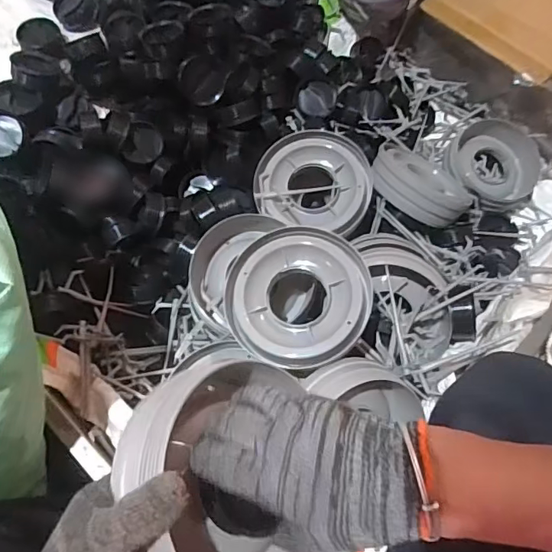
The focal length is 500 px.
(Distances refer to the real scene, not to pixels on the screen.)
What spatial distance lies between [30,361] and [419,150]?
0.702m

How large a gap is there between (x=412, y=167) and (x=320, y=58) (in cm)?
25.5

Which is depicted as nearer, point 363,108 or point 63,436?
point 63,436

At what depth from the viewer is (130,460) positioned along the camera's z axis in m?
0.298

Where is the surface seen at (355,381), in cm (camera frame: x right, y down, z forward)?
(8.1, 10.7, 51.2)

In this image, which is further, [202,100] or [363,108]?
[363,108]

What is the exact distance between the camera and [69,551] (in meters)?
0.262

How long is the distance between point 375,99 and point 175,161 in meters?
0.365

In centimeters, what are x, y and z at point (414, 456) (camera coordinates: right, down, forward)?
(7.7, 10.0, 27.8)

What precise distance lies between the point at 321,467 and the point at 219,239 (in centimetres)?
43.0

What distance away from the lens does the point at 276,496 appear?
273 mm

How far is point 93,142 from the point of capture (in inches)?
28.93

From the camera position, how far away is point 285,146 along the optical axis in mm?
691

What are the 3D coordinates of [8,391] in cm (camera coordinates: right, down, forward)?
(-23.1, 9.9, 43.2)

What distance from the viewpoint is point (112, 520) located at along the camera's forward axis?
0.853ft

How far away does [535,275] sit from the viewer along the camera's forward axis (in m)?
0.655

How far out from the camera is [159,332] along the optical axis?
0.701 metres

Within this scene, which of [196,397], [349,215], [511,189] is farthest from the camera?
[511,189]

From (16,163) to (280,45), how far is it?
1.476ft

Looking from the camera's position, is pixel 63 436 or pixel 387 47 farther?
pixel 387 47

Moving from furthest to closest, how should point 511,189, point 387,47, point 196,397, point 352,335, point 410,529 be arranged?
point 387,47
point 511,189
point 352,335
point 196,397
point 410,529

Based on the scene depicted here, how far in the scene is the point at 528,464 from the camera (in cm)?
26.4

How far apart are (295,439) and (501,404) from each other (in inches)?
11.54
